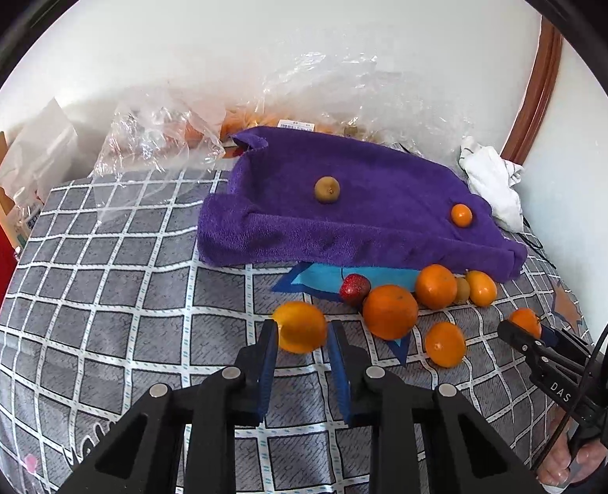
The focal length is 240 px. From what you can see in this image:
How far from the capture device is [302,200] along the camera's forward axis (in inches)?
9.67

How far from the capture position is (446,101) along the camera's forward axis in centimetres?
40.8

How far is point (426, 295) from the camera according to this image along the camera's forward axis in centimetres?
17.7

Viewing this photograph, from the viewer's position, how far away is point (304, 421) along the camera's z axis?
4.28 inches

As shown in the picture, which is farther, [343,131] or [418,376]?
[343,131]

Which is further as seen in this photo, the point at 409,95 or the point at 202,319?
the point at 409,95

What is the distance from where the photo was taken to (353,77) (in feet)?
1.13

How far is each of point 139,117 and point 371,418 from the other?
376 millimetres

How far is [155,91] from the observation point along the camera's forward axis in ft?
0.84

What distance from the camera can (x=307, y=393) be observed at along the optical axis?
0.398 feet

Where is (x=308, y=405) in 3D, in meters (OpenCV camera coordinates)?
(0.003, 0.089, 0.116)

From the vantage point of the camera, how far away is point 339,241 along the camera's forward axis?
7.14 inches

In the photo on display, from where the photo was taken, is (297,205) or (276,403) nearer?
(276,403)

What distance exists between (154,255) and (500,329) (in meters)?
0.31

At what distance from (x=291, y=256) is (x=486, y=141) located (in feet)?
2.20

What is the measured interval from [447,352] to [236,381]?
14.5 centimetres

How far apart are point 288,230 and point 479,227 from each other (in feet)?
0.92

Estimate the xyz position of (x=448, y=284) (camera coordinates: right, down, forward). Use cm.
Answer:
(12.0, 2.9, 17.3)

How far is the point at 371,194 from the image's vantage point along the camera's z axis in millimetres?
284

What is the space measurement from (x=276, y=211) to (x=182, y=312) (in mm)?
126

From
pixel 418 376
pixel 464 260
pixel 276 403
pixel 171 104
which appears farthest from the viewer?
pixel 171 104

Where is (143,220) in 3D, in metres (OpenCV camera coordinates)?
(-0.155, -0.028, 0.196)

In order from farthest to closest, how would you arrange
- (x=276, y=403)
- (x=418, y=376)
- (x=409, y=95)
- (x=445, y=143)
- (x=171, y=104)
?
(x=445, y=143)
(x=409, y=95)
(x=171, y=104)
(x=418, y=376)
(x=276, y=403)
